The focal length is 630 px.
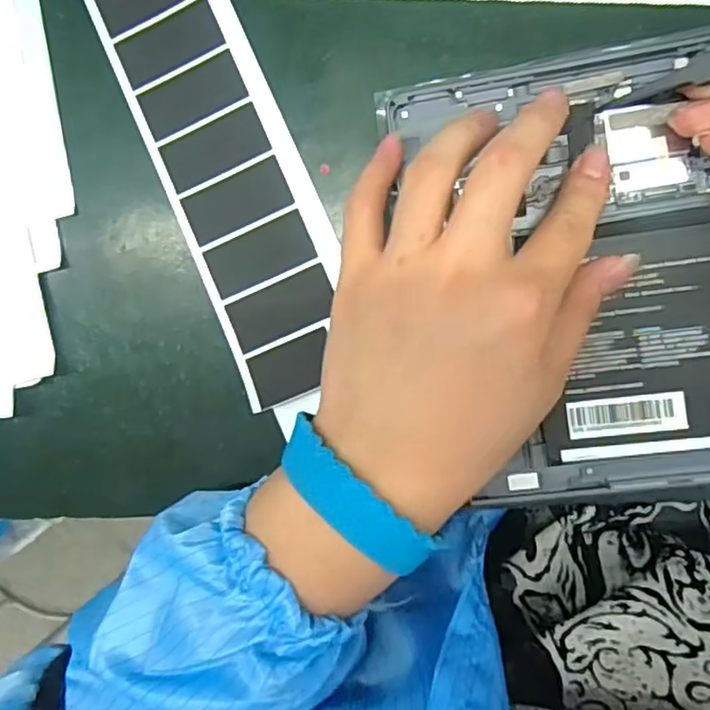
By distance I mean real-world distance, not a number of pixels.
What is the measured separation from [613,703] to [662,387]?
0.379ft

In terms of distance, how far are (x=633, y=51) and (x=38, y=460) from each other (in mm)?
318

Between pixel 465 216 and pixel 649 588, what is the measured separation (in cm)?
18.0

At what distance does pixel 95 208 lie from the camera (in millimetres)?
293

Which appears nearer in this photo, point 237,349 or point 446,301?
point 446,301

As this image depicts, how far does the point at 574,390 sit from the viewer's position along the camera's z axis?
9.92 inches

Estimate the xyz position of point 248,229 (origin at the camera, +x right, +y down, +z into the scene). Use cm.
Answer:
(-4.9, -5.8, 28.3)

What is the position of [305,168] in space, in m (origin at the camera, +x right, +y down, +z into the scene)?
(-0.022, -0.085, 0.278)

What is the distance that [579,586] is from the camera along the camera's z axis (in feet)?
1.01

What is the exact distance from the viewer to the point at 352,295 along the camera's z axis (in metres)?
0.22

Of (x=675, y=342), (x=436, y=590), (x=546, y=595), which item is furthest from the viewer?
(x=546, y=595)

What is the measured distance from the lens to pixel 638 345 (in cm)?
24.8

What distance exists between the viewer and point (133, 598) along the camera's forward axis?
0.24m

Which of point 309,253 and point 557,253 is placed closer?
point 557,253

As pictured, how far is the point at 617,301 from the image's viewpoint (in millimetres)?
246

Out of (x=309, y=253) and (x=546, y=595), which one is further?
(x=546, y=595)

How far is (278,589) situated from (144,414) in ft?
0.40

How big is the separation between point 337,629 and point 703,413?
0.513 ft

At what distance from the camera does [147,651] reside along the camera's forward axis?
0.23 metres

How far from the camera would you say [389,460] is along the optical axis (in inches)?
8.17

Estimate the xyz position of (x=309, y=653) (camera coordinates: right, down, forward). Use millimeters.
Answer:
(-16, 98, 222)

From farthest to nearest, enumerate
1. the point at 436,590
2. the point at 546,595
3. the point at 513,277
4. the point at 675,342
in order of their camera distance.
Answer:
the point at 546,595 > the point at 436,590 > the point at 675,342 > the point at 513,277

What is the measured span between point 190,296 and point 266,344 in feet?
0.14
